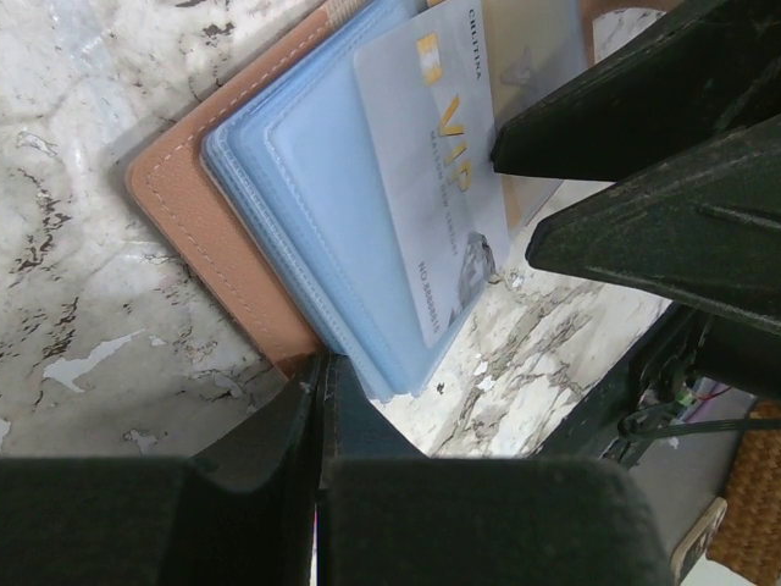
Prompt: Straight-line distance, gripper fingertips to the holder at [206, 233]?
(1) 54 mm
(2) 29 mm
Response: 1

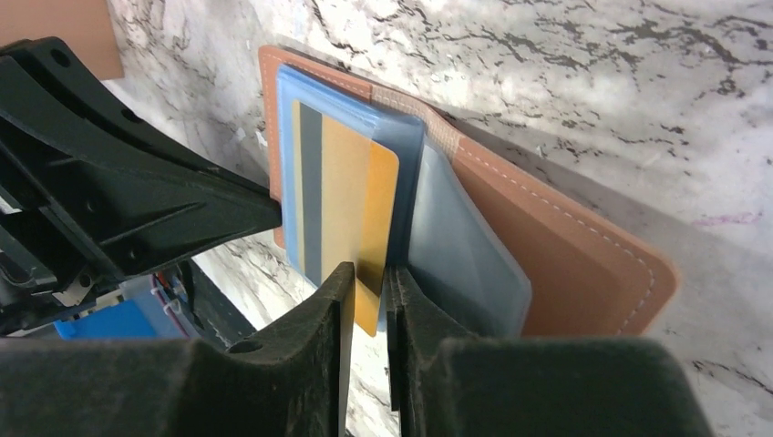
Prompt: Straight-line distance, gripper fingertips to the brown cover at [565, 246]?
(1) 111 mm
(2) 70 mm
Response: 2

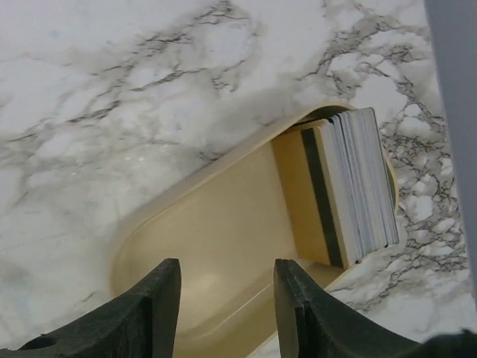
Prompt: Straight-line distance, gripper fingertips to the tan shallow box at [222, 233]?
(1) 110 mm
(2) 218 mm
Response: 1

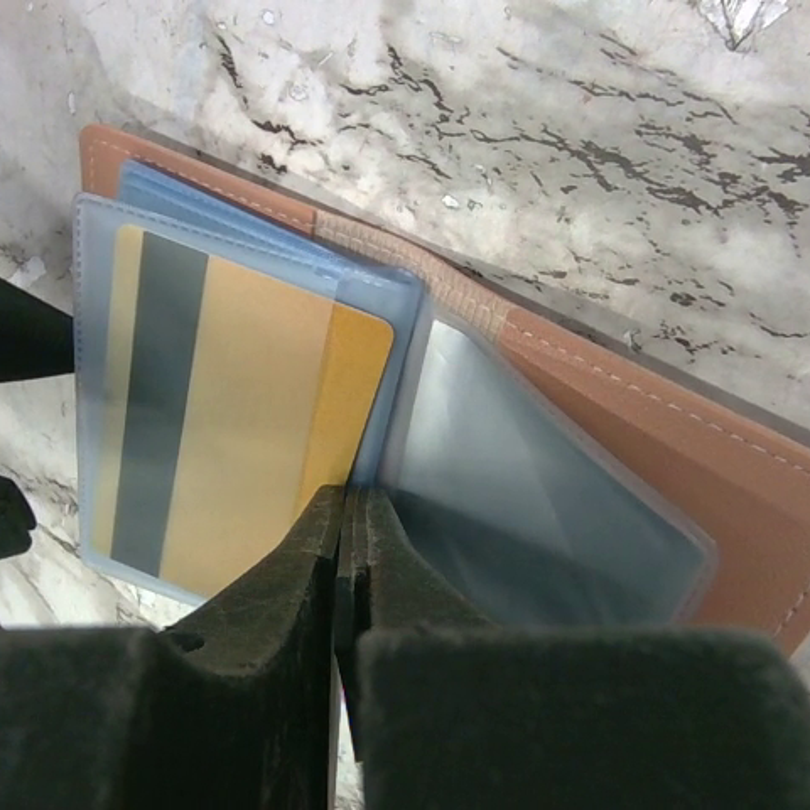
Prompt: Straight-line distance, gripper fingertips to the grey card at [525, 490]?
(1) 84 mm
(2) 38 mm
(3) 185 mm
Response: 2

